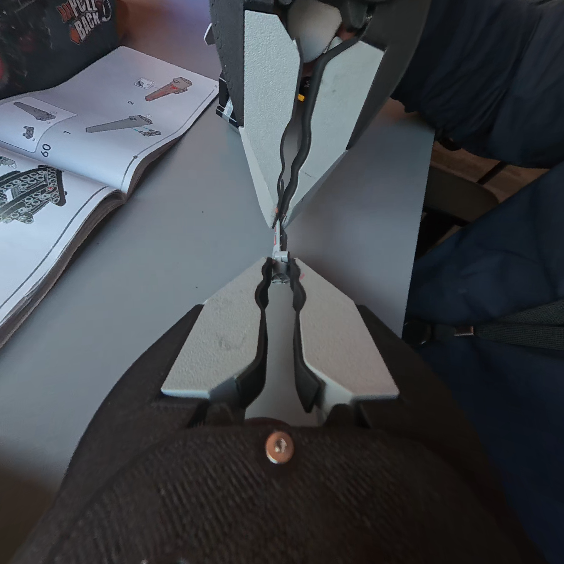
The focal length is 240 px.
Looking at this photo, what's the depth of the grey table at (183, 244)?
Maybe 183 millimetres.
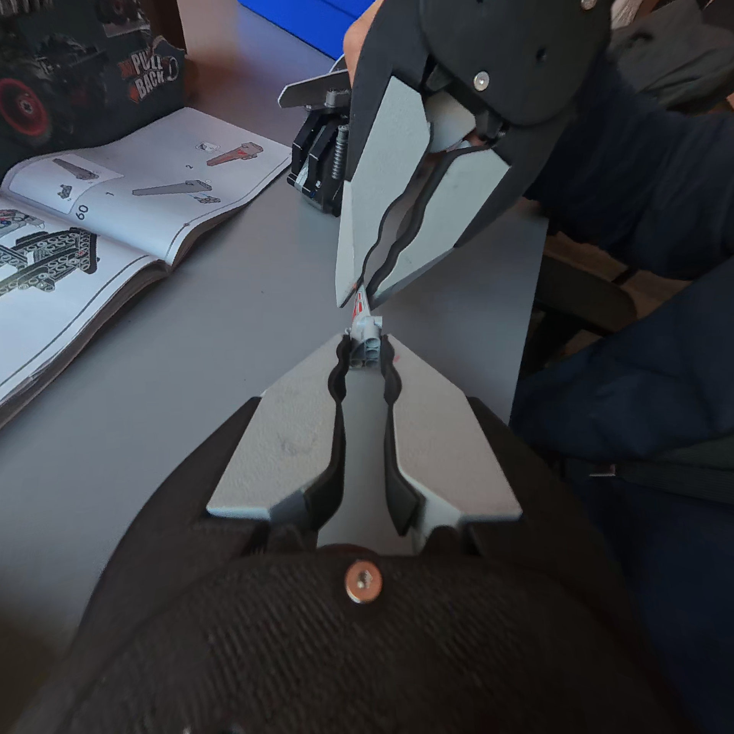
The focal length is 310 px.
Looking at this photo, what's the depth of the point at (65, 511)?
Maybe 133 millimetres.
